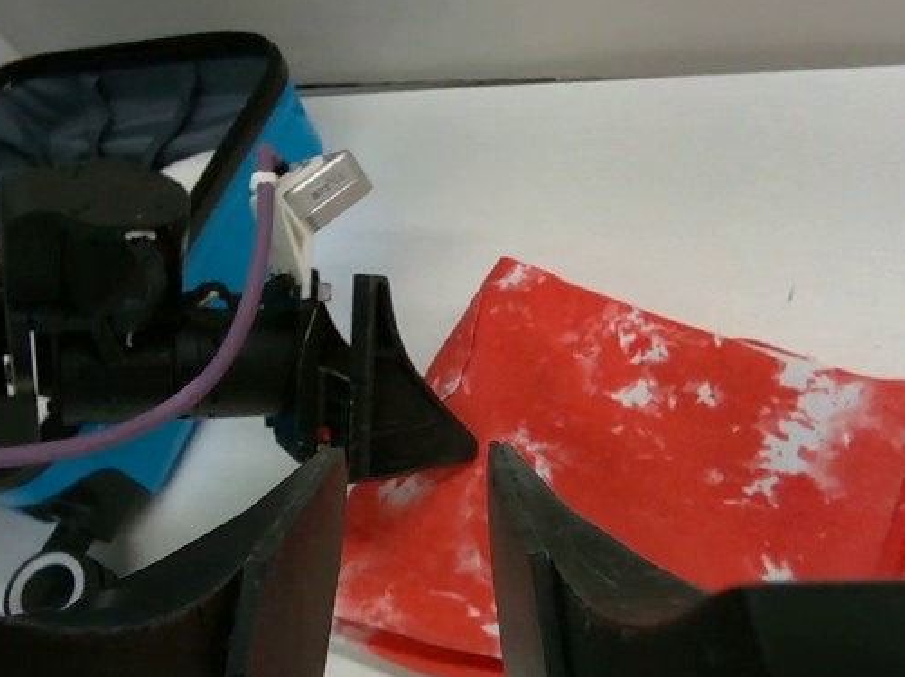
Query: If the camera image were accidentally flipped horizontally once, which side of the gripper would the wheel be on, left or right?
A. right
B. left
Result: A
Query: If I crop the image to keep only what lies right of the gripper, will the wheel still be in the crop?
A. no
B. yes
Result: A
